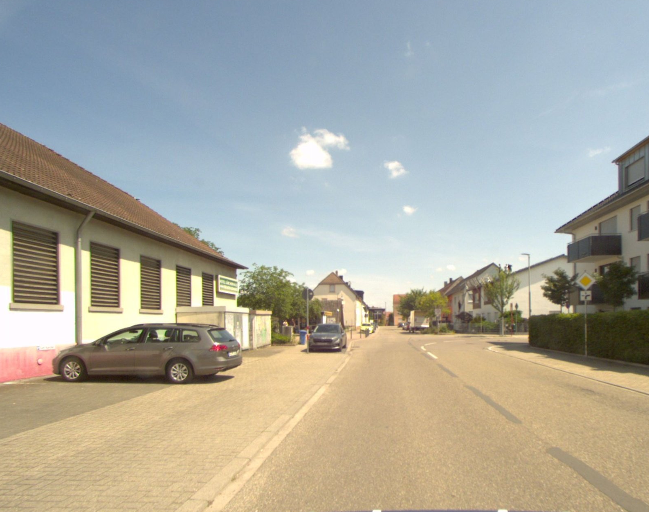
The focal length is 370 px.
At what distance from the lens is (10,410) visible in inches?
292

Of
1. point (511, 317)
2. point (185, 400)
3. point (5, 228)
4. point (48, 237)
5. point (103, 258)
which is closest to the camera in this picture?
point (185, 400)

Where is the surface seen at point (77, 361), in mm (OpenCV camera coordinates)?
(-5817, 2622, 9536)

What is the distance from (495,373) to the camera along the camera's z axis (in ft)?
32.9

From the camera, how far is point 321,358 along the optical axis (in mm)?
16521

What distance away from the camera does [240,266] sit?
2330 cm

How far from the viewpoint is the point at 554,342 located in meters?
17.0

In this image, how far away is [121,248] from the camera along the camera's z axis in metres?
14.5

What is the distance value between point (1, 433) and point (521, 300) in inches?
1675

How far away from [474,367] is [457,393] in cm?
469

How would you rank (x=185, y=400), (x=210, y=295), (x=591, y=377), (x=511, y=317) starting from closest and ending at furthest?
(x=185, y=400) < (x=591, y=377) < (x=210, y=295) < (x=511, y=317)

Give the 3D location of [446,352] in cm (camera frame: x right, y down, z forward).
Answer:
(595, 465, 1687)

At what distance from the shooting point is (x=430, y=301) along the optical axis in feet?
139

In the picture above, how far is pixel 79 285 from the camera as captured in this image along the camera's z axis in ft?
40.5

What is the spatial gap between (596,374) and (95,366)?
13678 mm

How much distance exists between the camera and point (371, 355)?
17.9m

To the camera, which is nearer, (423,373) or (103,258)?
(423,373)

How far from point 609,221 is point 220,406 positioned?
80.7ft

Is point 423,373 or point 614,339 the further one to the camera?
point 614,339

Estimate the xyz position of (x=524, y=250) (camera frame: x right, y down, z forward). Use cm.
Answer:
(1397, -38, 2459)

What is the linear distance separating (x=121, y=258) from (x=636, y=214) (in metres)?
24.6

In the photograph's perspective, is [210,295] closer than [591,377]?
No

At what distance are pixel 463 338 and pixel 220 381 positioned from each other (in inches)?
896
